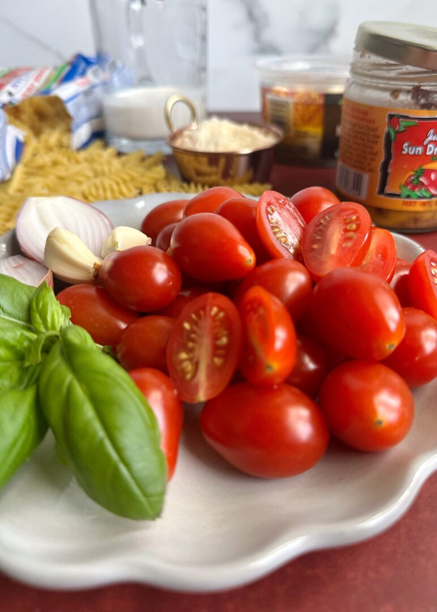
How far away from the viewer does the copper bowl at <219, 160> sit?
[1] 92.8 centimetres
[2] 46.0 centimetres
2
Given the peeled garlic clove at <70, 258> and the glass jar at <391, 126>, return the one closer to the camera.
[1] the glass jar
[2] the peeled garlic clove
2
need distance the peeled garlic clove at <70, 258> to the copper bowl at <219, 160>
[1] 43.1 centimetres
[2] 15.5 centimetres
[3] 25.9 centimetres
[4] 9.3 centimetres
2
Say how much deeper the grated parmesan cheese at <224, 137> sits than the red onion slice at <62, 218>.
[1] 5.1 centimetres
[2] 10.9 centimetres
2
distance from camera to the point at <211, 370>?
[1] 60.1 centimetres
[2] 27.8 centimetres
2
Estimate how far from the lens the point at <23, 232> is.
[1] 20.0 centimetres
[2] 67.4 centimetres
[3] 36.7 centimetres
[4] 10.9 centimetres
3
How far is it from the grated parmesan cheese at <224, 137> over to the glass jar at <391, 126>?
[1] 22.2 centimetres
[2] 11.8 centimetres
2
